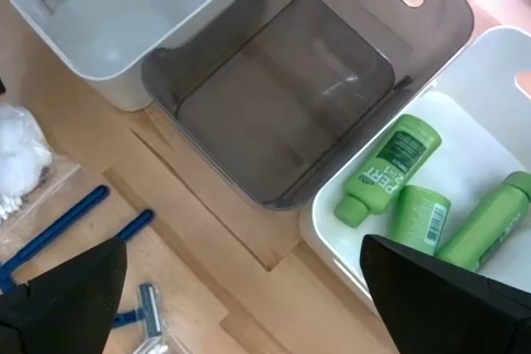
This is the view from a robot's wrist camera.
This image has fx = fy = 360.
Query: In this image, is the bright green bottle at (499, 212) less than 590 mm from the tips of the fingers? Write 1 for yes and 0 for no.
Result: 1
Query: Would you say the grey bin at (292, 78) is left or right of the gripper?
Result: Right.
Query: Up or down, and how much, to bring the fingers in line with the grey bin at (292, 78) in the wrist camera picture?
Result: 42 mm up.
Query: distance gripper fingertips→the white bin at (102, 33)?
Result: Approximately 285 mm.
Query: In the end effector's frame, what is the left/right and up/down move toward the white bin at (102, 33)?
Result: 114 mm left and 80 mm up.
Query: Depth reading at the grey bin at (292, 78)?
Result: Approximately 309 mm.
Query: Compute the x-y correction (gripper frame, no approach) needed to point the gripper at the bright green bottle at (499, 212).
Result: 194 mm right and 46 mm down.
